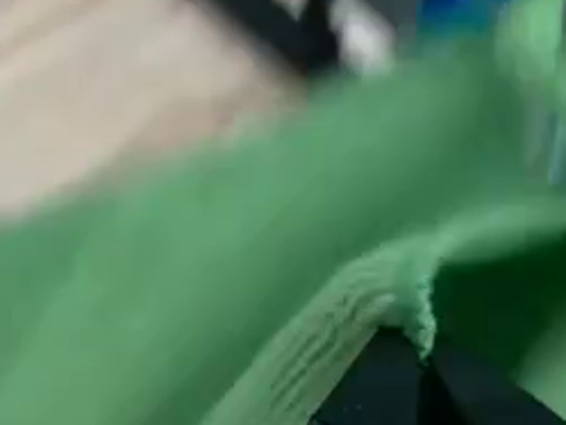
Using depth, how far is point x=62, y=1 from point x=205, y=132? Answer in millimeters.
Around 136 millimeters.

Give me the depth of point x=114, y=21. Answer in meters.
Maybe 0.555 meters.

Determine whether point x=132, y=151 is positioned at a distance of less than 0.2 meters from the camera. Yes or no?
No.

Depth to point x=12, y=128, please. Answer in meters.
It's roughly 0.450 meters from the lens.

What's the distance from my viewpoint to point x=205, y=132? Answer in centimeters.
Roughly 54.3 centimeters from the viewpoint.

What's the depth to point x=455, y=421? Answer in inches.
3.0 inches.

